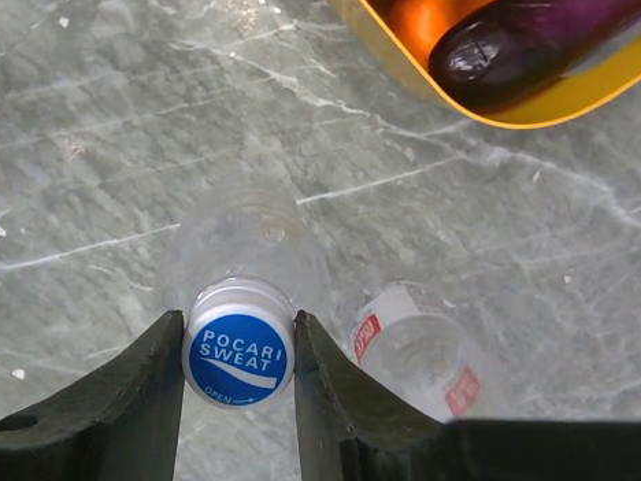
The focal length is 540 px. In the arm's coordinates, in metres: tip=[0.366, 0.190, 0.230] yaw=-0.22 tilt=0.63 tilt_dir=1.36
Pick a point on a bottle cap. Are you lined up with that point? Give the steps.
Bottle cap: pixel (237, 351)
Spot straight below the gripper: (238, 325)
Offset right in the picture ≈ 0.001 m
Offset up in the picture ≈ 0.001 m
Picture right, in the arm's axes = (cos(yaw), sin(yaw)) = (cos(-0.22), sin(-0.22)) = (0.976, -0.218)
Picture up, in the arm's axes = (-sin(yaw), cos(yaw)) = (0.218, 0.976)
Move = offset right · picture right + offset up · picture up = 0.001 · (0.976, -0.218) + 0.001 · (0.218, 0.976) = (0.001, 0.001) m
Goal = tip + move = (0.366, 0.190) + (0.001, 0.001) = (0.367, 0.191) m
Distance to move = √(0.001² + 0.001²) = 0.001 m
Lined up (within 0.02 m)? 0.001 < 0.02, so yes
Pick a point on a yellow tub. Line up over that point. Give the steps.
Yellow tub: pixel (581, 93)
Spot straight below the gripper: (238, 325)
Offset right in the picture ≈ 0.148 m
Offset up in the picture ≈ 0.067 m
Picture right, in the arm's axes = (cos(yaw), sin(yaw)) = (cos(-0.22), sin(-0.22)) = (0.976, -0.218)
Picture up, in the arm's axes = (-sin(yaw), cos(yaw)) = (0.218, 0.976)
Move = offset right · picture right + offset up · picture up = 0.148 · (0.976, -0.218) + 0.067 · (0.218, 0.976) = (0.159, 0.033) m
Goal = tip + move = (0.366, 0.190) + (0.159, 0.033) = (0.525, 0.223) m
Distance to move = √(0.159² + 0.033²) = 0.162 m
Lined up to begin with (within 0.02 m)? 0.162 ≥ 0.02, so no
